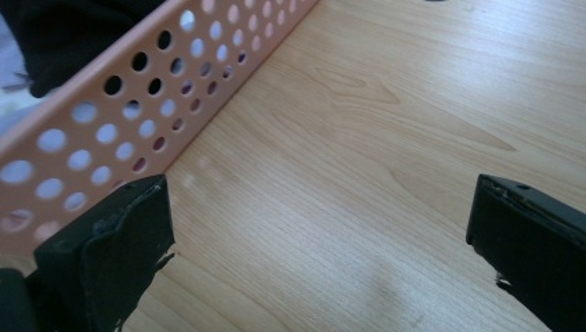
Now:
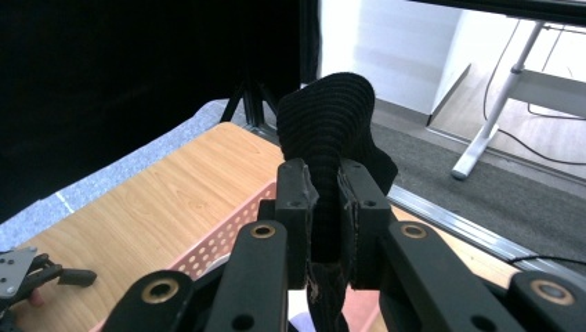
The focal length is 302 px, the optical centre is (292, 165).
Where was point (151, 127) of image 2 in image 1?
out of view
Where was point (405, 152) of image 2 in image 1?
out of view
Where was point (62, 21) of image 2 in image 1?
out of view
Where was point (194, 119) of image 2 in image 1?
out of view
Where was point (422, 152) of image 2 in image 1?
out of view
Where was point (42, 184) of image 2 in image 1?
out of view
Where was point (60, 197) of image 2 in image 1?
out of view
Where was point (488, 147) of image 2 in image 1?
out of view
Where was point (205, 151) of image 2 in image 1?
out of view
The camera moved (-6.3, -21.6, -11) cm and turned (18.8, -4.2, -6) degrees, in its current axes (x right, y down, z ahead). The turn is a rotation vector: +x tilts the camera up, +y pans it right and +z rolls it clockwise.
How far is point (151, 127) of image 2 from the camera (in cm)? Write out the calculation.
Same point in image 1: out of view, so can't triangulate
Depth by eye ≈ 132.7 cm
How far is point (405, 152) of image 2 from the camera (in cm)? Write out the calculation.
Same point in image 1: out of view, so can't triangulate
Depth by eye ≈ 148.0 cm
